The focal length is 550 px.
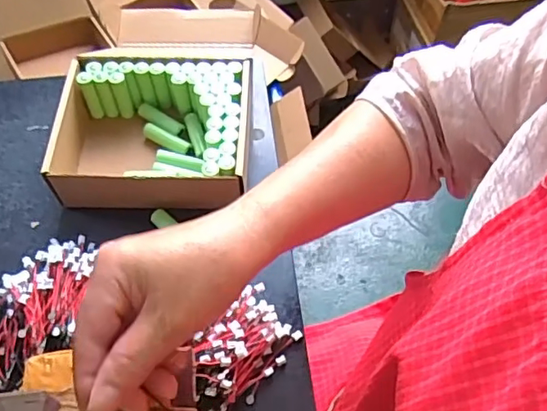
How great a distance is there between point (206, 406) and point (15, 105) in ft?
1.21

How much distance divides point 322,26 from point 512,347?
148.3 cm

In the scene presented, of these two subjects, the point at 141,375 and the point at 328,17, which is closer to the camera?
the point at 141,375

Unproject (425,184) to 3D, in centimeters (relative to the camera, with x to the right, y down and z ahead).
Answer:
(10.7, -1.5, 39.1)

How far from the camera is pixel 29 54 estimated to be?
3.287 feet

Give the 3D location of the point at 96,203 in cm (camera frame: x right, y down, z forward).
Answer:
(-15.6, -0.2, 48.6)

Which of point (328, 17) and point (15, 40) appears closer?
point (15, 40)

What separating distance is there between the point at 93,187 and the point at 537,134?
1.103 feet

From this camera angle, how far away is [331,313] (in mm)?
1269

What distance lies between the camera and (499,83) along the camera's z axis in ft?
1.06

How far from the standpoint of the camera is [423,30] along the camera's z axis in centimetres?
136.4

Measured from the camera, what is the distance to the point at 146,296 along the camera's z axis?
268mm

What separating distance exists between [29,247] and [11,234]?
0.076 ft

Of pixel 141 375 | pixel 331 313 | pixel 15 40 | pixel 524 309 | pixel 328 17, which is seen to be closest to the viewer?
pixel 524 309

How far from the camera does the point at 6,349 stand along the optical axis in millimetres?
413

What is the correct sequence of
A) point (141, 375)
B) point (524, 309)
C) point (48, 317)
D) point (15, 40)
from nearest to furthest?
point (524, 309) → point (141, 375) → point (48, 317) → point (15, 40)

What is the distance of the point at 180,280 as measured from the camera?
268mm

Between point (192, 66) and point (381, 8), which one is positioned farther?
point (381, 8)

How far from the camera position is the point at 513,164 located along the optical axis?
11.13 inches

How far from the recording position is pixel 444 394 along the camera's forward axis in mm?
256

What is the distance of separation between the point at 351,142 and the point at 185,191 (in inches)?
6.41

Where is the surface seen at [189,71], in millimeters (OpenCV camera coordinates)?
(-77, -122, 505)

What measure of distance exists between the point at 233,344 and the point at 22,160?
0.28 m
